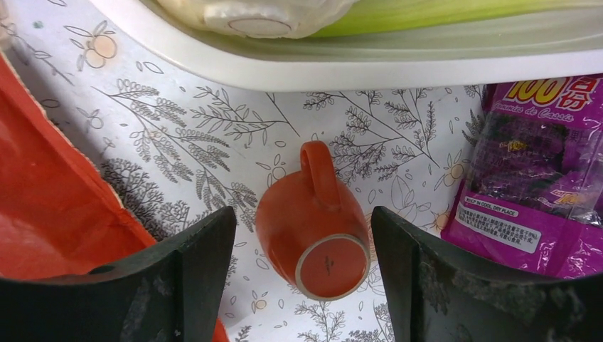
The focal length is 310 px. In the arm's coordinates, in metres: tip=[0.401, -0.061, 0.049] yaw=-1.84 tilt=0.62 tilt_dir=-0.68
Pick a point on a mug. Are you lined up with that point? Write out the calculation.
Mug: pixel (313, 239)
Going straight down, the gripper lands at: (302, 212)
Gap right in the image ≈ 0.001 m
Gap up in the image ≈ -0.008 m
Image right, in the arm's axes = (cos(yaw), sin(yaw)) = (cos(-1.84), sin(-1.84)) = (-0.266, -0.964)
Image up, in the arm's axes = (-sin(yaw), cos(yaw)) = (0.964, -0.266)
Move = gap right · image right + gap up · image up = 0.001 · (-0.266, -0.964) + (-0.008) · (0.964, -0.266) = (-0.008, 0.001) m
Target = tip + move = (0.401, -0.061) + (-0.008, 0.001) = (0.393, -0.060) m
Length of the move = √((-0.008)² + 0.001²) = 0.008 m
Lined up (within 0.02 m)? 0.008 < 0.02, so yes
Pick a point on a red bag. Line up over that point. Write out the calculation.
Red bag: pixel (50, 200)
Going straight down, the gripper lands at: (302, 212)
Gap right in the image ≈ -0.116 m
Gap up in the image ≈ 0.010 m
Image right, in the arm's axes = (cos(yaw), sin(yaw)) = (cos(-1.84), sin(-1.84)) = (-0.266, -0.964)
Image up, in the arm's axes = (-sin(yaw), cos(yaw)) = (0.964, -0.266)
Move = gap right · image right + gap up · image up = -0.116 · (-0.266, -0.964) + 0.010 · (0.964, -0.266) = (0.040, 0.109) m
Target = tip + move = (0.401, -0.061) + (0.040, 0.109) = (0.441, 0.048) m
Length of the move = √(0.040² + 0.109²) = 0.116 m
Lined up already (within 0.02 m)? 0.116 ≥ 0.02, so no
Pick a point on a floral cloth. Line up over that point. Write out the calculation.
Floral cloth: pixel (178, 128)
Going straight down, the gripper lands at: (302, 212)
Gap right in the image ≈ -0.057 m
Gap up in the image ≈ 0.037 m
Image right, in the arm's axes = (cos(yaw), sin(yaw)) = (cos(-1.84), sin(-1.84)) = (-0.266, -0.964)
Image up, in the arm's axes = (-sin(yaw), cos(yaw)) = (0.964, -0.266)
Move = gap right · image right + gap up · image up = -0.057 · (-0.266, -0.964) + 0.037 · (0.964, -0.266) = (0.051, 0.045) m
Target = tip + move = (0.401, -0.061) + (0.051, 0.045) = (0.452, -0.016) m
Length of the move = √(0.051² + 0.045²) = 0.068 m
Lined up already (within 0.02 m)? 0.068 ≥ 0.02, so no
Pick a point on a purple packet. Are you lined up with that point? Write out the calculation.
Purple packet: pixel (529, 179)
Going straight down, the gripper lands at: (302, 212)
Gap right in the image ≈ 0.128 m
Gap up in the image ≈ 0.007 m
Image right, in the arm's axes = (cos(yaw), sin(yaw)) = (cos(-1.84), sin(-1.84)) = (-0.266, -0.964)
Image up, in the arm's axes = (-sin(yaw), cos(yaw)) = (0.964, -0.266)
Move = gap right · image right + gap up · image up = 0.128 · (-0.266, -0.964) + 0.007 · (0.964, -0.266) = (-0.027, -0.125) m
Target = tip + move = (0.401, -0.061) + (-0.027, -0.125) = (0.374, -0.186) m
Length of the move = √((-0.027)² + (-0.125)²) = 0.128 m
Lined up (within 0.02 m)? 0.128 ≥ 0.02, so no
